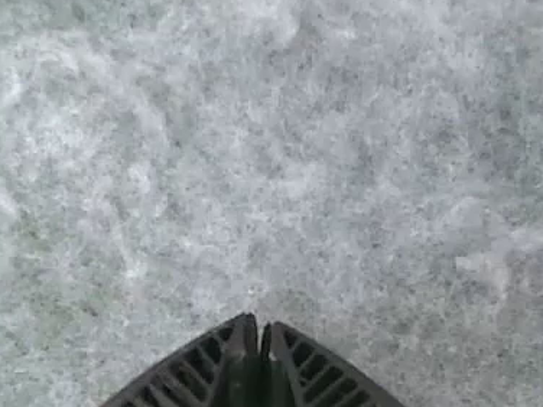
The scene depth at the surface at (116, 246) is 13.5 centimeters.
The picture puts the surface at (501, 388) at a depth of 13.2 centimeters.
Measured from the camera, the surface at (257, 90) is 13.9 centimeters away.
From the viewpoint of this photo, the surface at (289, 325) is 13.3 centimeters away.
A string stretched from the surface at (257, 90) to the surface at (501, 388) would measure 8.0 centimeters.
From the lens, the surface at (295, 247) is about 13.5 centimeters away.
